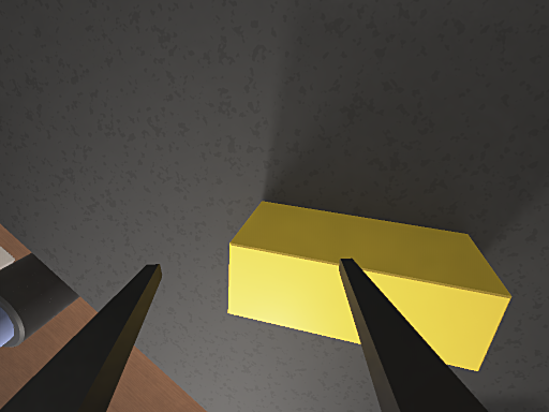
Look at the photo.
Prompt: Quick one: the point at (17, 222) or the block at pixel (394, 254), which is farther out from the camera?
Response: the point at (17, 222)

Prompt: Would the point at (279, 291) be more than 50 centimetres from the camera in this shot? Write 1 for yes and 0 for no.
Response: 0

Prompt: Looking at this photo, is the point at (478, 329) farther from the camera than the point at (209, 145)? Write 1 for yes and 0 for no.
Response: 0

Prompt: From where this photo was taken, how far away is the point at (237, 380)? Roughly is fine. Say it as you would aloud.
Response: thirty-five centimetres

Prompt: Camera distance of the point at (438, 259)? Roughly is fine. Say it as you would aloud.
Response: twenty centimetres

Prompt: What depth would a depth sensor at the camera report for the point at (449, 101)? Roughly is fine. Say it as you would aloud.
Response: twenty-one centimetres

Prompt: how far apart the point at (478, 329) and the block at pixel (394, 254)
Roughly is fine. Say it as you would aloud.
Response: six centimetres

